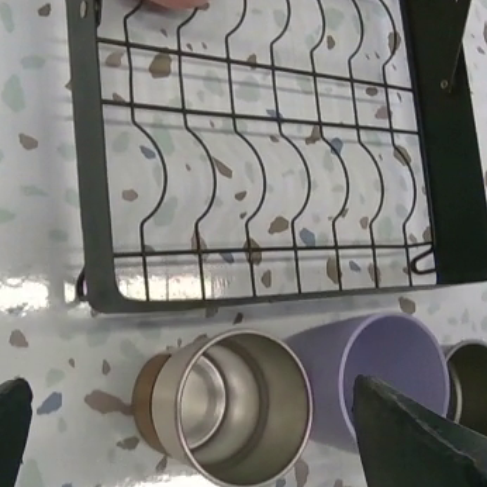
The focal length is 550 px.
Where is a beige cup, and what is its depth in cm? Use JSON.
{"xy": [221, 403], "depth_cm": 32.7}
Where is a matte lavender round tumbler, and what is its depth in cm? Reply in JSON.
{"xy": [390, 346], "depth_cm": 31.8}
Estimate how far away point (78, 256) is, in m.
0.320
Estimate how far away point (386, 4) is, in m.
0.470
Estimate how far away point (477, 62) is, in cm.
52.7
